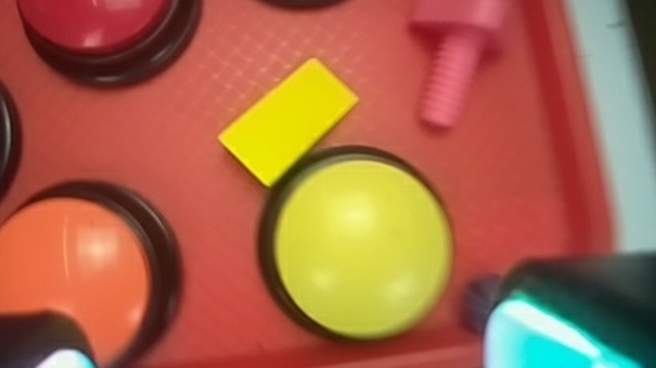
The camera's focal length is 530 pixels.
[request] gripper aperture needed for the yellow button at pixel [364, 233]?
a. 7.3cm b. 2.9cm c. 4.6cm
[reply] a
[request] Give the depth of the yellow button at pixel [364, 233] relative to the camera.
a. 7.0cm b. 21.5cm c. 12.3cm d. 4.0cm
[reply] b
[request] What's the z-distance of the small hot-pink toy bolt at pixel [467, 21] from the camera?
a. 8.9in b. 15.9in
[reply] a
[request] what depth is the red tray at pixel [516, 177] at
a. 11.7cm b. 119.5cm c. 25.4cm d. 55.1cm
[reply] c
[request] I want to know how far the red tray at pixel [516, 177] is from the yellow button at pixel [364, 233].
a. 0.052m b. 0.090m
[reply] b
